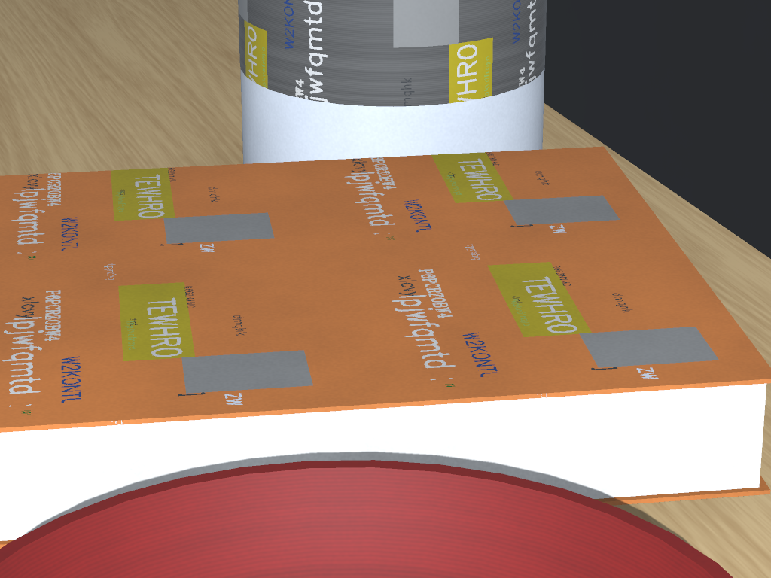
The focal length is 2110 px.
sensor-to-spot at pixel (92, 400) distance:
428 mm
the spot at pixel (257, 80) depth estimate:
587 mm
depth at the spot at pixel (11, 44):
775 mm
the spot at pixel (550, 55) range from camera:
1422 mm
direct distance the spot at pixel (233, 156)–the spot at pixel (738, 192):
595 mm
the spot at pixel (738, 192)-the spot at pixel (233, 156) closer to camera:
the spot at pixel (233, 156)
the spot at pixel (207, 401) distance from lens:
427 mm
